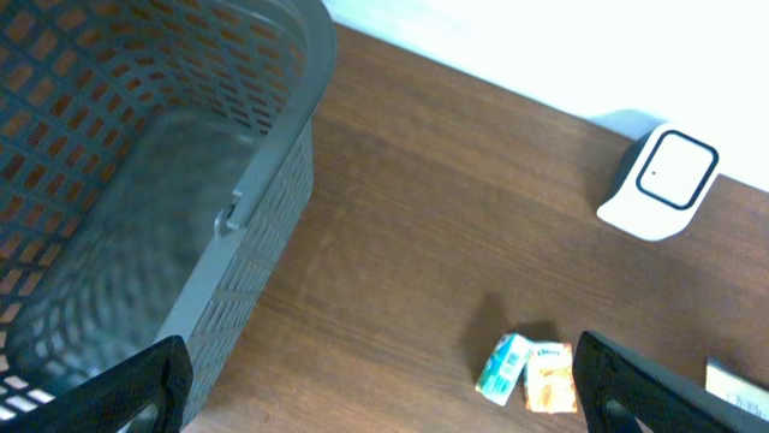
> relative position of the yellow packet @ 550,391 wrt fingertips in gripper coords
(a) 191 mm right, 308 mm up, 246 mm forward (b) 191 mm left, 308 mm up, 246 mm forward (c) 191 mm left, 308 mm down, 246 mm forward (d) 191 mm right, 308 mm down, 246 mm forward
(d)
